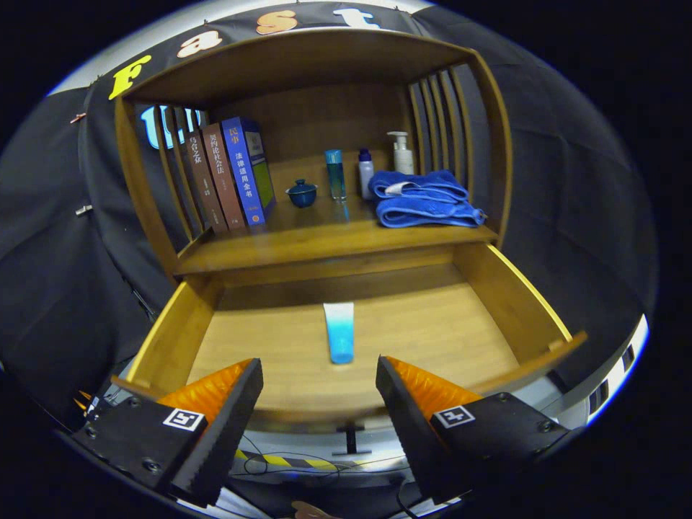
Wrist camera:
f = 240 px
Question: For this image, determine the depth of point (259, 173). (Unit: centimeters) Digits only.
Answer: 45.3

Question: For this image, determine the depth of point (205, 318). (Unit: centimeters) Digits only.
Answer: 33.9

Question: For this image, determine the depth of point (233, 149). (Unit: centimeters) Digits only.
Answer: 36.5

Question: For this image, determine the depth of point (250, 96). (Unit: centimeters) Digits only.
Answer: 43.6

